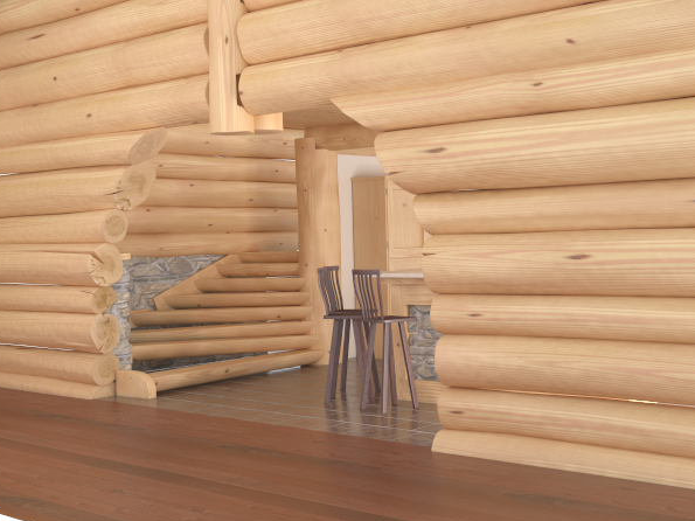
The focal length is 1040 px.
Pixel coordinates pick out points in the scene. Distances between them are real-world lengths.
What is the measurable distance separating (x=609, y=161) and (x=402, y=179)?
69.0 inches

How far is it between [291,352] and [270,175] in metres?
2.78

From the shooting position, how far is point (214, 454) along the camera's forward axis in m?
7.89

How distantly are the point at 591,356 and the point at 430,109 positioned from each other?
2.25 metres

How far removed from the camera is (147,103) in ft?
33.1

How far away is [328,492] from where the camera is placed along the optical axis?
6641 mm

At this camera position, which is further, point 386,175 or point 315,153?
point 386,175

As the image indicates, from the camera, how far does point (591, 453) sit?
6985mm

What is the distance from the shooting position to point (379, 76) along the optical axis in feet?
26.8

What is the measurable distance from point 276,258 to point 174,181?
5.54 ft

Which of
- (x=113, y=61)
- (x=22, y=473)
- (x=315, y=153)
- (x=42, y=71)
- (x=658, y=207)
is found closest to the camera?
(x=658, y=207)

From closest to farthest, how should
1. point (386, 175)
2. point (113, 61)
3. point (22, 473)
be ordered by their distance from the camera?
point (22, 473) < point (113, 61) < point (386, 175)

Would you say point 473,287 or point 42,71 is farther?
point 42,71

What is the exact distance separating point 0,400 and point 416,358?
14.5ft

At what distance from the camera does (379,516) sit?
6.03 metres

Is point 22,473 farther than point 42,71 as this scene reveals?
No

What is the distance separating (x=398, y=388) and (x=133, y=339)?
353 cm

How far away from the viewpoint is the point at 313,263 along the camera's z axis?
43.5 feet

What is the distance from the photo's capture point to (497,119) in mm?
7540

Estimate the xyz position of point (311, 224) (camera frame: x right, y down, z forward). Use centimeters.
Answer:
(-46, -46, 1323)

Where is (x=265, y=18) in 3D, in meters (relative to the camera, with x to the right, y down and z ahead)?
(-0.71, -2.11, 8.97)

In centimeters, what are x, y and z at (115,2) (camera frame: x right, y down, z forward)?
(-240, -266, 1068)

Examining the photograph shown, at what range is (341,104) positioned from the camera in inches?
334
